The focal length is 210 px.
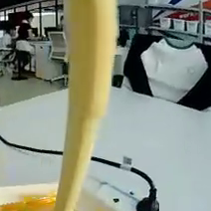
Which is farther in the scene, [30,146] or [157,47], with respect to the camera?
[157,47]

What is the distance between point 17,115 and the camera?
0.571 metres

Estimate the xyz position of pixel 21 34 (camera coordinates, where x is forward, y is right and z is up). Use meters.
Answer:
(4.366, -1.842, 1.685)

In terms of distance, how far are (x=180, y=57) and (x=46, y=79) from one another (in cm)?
347.3

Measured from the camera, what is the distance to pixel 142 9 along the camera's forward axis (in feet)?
11.882

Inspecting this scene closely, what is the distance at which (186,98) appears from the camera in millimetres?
845

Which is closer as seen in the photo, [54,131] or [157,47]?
[54,131]

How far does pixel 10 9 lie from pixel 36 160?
18.097 ft

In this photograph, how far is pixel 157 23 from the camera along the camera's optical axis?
450.9cm

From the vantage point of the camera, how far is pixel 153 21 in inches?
178.94

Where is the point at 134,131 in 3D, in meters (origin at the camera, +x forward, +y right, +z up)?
(0.552, 0.077, -0.065)

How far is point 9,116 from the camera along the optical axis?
21.76 inches

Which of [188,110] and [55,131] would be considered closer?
[55,131]

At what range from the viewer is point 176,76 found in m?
0.886

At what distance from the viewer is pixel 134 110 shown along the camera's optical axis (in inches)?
27.83

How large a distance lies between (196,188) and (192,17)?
4.709 meters

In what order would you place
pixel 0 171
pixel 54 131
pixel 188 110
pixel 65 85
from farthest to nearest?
pixel 65 85 → pixel 188 110 → pixel 54 131 → pixel 0 171

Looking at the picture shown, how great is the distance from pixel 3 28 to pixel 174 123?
4.893 m

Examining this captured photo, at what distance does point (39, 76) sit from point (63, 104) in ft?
11.824

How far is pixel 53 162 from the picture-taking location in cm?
37.8

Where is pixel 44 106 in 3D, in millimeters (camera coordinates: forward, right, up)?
(662, -199, -1)

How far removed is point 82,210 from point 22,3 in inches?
231.27

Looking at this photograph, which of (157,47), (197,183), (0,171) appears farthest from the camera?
(157,47)
